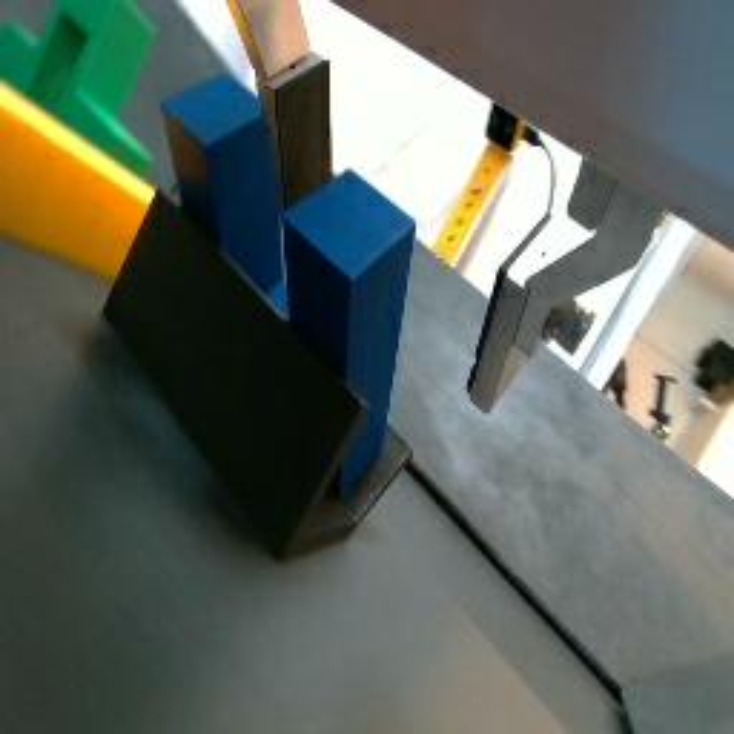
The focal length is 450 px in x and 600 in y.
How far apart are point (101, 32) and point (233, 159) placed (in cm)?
19.9

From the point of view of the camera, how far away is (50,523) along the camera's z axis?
3.87 inches

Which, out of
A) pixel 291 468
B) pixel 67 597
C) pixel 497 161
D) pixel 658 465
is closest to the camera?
pixel 67 597

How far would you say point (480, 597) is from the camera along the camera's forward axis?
0.856 ft

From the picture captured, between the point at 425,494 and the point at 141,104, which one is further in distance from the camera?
the point at 141,104

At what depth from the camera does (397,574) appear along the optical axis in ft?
0.676

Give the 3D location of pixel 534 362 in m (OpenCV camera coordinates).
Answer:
(0.178, -0.006, 0.453)

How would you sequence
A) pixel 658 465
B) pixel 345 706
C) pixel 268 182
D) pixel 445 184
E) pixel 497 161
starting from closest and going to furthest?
pixel 345 706 → pixel 268 182 → pixel 658 465 → pixel 497 161 → pixel 445 184

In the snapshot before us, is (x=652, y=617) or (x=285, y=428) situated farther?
(x=652, y=617)

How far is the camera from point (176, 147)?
16.9cm

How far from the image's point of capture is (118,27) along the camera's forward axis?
29.2 cm

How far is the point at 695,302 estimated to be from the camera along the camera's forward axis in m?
4.532

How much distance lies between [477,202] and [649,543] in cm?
34.4

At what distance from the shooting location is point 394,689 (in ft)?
0.457

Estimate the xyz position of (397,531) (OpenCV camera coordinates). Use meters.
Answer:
(0.022, 0.067, 0.249)

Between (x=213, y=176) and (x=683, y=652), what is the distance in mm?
384

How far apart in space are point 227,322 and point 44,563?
8.9 cm

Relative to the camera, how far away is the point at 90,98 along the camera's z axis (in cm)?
29.8

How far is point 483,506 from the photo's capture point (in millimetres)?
358

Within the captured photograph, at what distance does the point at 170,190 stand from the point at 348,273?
466 mm

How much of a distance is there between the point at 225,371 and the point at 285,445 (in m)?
0.033

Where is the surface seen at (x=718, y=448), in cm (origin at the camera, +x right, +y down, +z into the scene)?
(286.9, 46.9, 354.3)

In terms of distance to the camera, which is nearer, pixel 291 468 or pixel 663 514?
pixel 291 468
